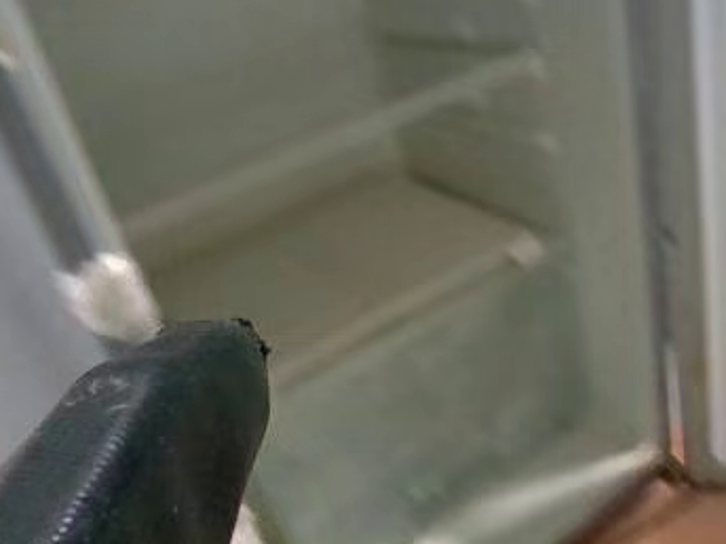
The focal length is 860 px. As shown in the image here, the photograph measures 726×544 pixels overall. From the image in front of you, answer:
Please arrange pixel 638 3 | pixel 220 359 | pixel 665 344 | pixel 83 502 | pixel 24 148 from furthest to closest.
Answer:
1. pixel 665 344
2. pixel 638 3
3. pixel 24 148
4. pixel 220 359
5. pixel 83 502

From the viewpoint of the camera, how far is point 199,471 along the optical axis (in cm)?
8.0

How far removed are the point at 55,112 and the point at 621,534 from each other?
609 millimetres

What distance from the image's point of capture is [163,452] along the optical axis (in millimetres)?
72

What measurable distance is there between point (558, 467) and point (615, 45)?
0.399 meters

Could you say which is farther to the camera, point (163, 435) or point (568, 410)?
point (568, 410)

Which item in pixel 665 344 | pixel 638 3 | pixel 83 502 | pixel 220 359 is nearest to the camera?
pixel 83 502

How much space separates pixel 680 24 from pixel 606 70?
58mm

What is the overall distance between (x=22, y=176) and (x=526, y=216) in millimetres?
465

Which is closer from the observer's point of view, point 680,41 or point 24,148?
point 24,148

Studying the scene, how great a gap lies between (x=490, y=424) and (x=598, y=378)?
11.3cm

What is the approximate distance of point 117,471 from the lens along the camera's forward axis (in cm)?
6.7

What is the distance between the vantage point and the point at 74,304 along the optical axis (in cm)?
41.5

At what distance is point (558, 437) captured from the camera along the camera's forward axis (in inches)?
31.84

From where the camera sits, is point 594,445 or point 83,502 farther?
point 594,445

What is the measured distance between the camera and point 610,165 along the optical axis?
2.024ft

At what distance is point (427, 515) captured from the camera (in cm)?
75.6

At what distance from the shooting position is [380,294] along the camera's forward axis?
69.5 centimetres

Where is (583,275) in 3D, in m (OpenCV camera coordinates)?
(0.192, 0.003, 0.725)

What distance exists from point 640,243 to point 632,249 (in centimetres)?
1.3

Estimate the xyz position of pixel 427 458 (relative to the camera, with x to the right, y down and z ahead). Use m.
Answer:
(0.057, 0.165, 0.744)

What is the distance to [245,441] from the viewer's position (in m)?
0.096

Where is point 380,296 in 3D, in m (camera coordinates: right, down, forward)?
(0.016, 0.020, 0.692)
